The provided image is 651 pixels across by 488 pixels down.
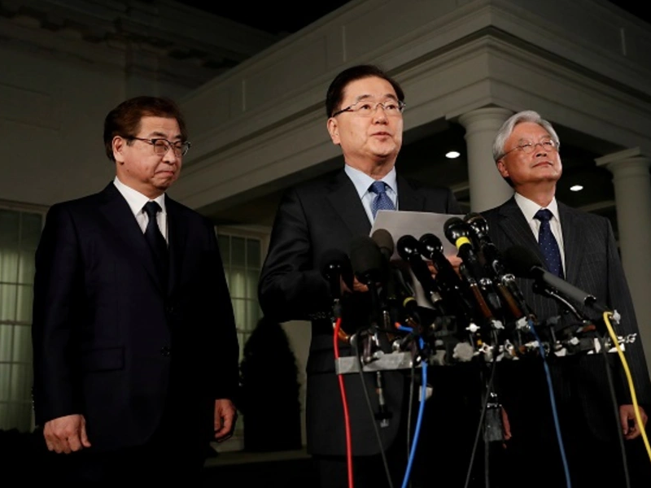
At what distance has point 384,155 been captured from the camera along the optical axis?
1.98 m

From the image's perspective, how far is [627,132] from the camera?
24.9 feet

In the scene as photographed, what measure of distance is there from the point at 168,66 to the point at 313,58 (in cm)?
349

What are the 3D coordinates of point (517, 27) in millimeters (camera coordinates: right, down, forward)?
(1639, -1847, 6415)

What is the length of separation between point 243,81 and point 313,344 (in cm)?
764

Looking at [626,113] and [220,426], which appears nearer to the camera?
[220,426]

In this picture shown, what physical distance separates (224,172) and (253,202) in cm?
76

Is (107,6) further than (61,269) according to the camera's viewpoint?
Yes

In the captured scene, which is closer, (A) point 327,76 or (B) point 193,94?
(A) point 327,76

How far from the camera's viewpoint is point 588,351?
1460 millimetres

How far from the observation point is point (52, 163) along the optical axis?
31.9 feet

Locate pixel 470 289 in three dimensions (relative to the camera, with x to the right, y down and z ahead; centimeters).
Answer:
(28, 9, 146)

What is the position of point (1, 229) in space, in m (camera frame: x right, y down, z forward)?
(-4.03, -0.18, 9.30)

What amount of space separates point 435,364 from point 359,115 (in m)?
0.85

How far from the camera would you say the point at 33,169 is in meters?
9.55

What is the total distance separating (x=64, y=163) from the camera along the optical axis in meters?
9.82

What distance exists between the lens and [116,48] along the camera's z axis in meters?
10.5

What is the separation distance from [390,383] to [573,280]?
1005 millimetres

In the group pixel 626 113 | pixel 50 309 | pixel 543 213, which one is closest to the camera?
pixel 50 309

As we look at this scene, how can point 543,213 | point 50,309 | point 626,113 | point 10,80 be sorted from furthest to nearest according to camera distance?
point 10,80, point 626,113, point 543,213, point 50,309

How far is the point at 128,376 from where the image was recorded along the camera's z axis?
2.11 metres

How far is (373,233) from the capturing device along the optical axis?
156cm

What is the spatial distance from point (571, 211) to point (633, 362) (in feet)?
1.77
